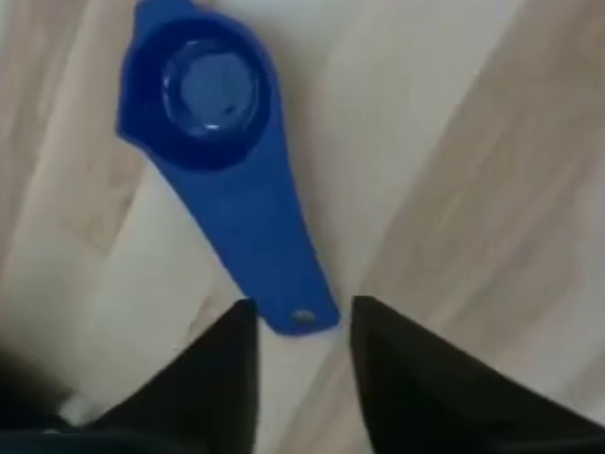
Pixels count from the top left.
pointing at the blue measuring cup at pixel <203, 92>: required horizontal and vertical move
left by 27 mm, then up by 33 mm

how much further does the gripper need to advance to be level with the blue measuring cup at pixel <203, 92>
104 mm

